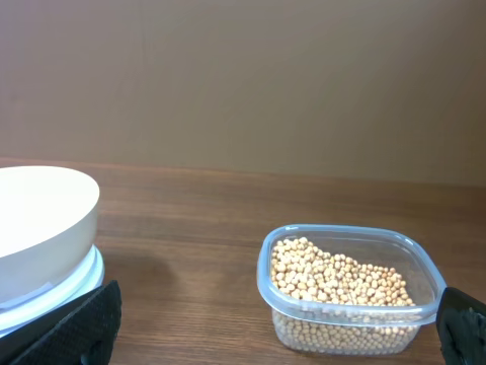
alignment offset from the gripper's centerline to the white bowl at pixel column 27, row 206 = 27.0 cm to the left, then 9.6 cm down.
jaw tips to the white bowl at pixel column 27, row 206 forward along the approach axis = 23.0 cm.
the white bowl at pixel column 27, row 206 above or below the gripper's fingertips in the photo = Above.
